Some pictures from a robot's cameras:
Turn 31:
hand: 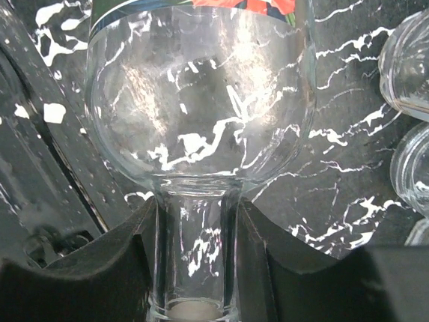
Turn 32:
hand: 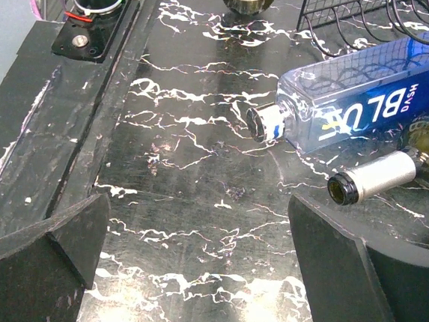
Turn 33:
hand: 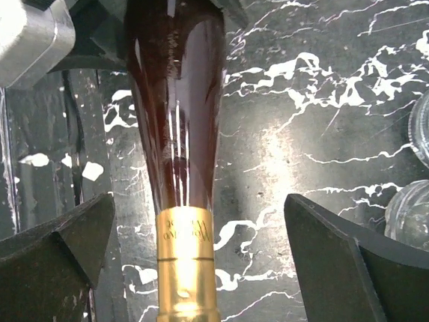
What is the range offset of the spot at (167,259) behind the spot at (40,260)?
6.7 cm

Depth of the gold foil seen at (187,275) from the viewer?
14.4 cm

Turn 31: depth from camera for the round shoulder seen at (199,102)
9.5 cm

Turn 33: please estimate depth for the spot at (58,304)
9.1 cm

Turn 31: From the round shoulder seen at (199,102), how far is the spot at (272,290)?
5.5 cm

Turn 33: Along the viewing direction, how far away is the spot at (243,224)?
31.0 cm

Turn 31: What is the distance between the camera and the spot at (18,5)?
24.9 cm

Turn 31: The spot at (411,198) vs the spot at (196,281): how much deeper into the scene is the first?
19.4 cm

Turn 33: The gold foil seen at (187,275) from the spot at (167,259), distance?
1.2 cm

